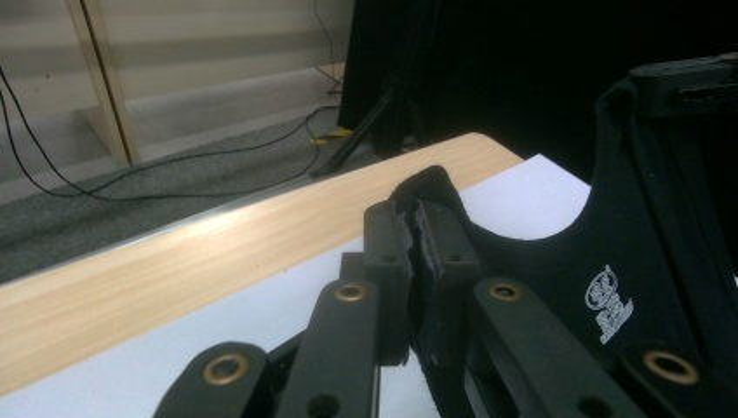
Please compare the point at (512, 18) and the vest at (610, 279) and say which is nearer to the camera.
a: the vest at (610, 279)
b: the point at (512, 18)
a: the vest at (610, 279)
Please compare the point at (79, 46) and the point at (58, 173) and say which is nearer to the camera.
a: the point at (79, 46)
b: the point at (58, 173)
a: the point at (79, 46)
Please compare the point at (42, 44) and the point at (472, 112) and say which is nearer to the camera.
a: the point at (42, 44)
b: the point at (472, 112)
a: the point at (42, 44)
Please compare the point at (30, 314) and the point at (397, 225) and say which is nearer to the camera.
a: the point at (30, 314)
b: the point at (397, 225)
b: the point at (397, 225)
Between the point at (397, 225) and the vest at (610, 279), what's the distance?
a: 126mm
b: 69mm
a: 126mm
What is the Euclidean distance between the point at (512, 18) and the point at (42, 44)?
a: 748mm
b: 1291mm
b: 1291mm
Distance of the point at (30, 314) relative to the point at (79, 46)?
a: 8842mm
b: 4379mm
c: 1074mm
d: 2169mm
c: 1074mm
